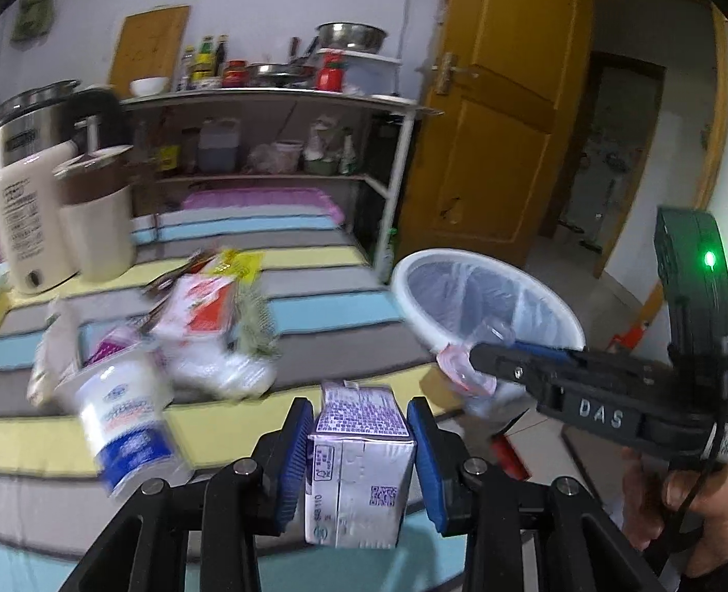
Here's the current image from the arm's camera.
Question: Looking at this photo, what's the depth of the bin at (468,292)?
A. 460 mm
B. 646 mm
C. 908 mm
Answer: A

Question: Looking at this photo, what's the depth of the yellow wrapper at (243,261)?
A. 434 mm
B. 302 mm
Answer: B

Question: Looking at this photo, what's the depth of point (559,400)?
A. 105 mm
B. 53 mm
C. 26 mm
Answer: A

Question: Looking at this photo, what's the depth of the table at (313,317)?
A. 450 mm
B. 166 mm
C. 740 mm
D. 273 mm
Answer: D

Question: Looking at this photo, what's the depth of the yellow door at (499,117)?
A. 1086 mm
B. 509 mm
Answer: A

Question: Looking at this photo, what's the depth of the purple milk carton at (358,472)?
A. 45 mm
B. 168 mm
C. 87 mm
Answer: C

